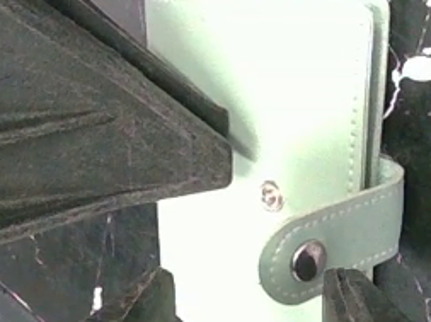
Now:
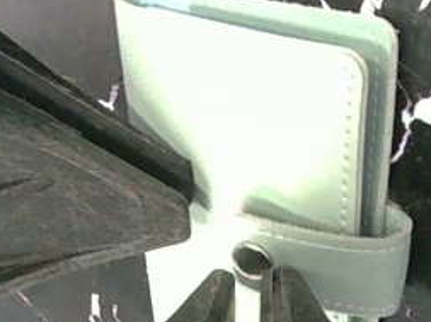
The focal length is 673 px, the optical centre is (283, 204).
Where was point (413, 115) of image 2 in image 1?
[401, 73]
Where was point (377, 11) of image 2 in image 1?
out of view
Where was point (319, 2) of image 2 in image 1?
out of view
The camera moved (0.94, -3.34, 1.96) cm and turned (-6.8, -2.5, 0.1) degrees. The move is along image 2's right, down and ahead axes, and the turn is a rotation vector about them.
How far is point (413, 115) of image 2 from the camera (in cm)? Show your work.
In image 1: (401, 73)
Lens distortion: small
With the camera's turn undone = (401, 73) rotated by (6.8, 2.5, -0.1) degrees = (435, -14)
Shift in y = -14 − 115 = -129 px
Pixels from centre = -14 − 204 = -218 px
Depth = (focal length × move down − pixels from centre × move ahead) ÷ shift = (673 × (-3.34) − (-218) × 1.96) ÷ (-129) = (-2247.82 − (-427.28)) ÷ (-129) = -1820.54 ÷ (-129) = 14.1 cm
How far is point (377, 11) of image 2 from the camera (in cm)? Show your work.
In image 1: out of view, so can't triangulate
Depth by eye ≈ 13.7 cm
